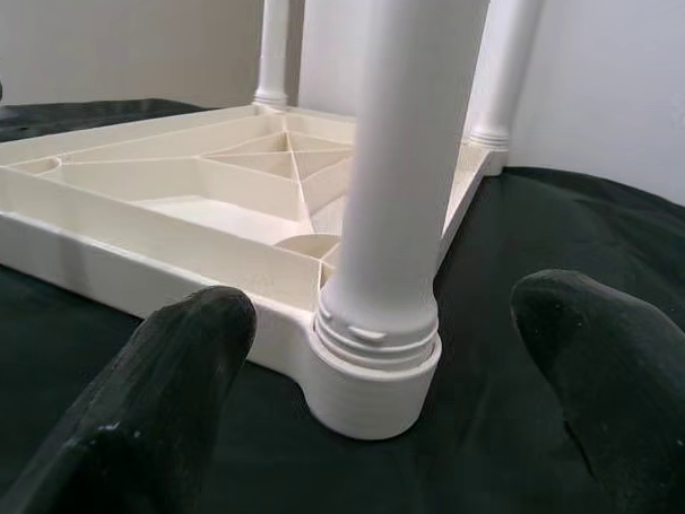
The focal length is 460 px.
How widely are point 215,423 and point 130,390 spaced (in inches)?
0.91

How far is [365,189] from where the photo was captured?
0.165 m

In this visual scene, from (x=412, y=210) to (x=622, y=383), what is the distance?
0.351 ft

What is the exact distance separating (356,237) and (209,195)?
262 millimetres

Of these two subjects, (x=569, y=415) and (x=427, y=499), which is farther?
(x=427, y=499)

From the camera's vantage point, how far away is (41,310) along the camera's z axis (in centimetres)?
24.4

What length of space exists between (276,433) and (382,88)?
5.38 inches

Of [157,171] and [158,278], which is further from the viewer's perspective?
[157,171]

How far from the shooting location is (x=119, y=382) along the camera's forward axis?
6.2 cm

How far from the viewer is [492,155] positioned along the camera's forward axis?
59.5 centimetres

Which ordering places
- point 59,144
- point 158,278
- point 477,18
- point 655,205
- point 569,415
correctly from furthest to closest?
point 655,205
point 59,144
point 158,278
point 477,18
point 569,415

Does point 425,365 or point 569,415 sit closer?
point 569,415

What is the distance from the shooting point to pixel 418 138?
15.6 cm

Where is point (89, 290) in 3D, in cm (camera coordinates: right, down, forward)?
(-14.3, 1.9, 25.8)

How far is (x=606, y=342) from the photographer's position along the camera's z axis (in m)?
0.071

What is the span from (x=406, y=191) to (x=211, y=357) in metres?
0.105

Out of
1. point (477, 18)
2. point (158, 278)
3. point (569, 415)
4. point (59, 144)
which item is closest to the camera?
point (569, 415)

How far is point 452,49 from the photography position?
146 millimetres

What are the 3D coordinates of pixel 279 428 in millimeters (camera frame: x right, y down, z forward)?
(-25, 70, 186)

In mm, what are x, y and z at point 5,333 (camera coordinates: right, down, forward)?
(-162, 37, 220)

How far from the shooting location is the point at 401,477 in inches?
6.80

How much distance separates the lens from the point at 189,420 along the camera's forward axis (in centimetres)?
6.9

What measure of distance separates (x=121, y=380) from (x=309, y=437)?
0.135m
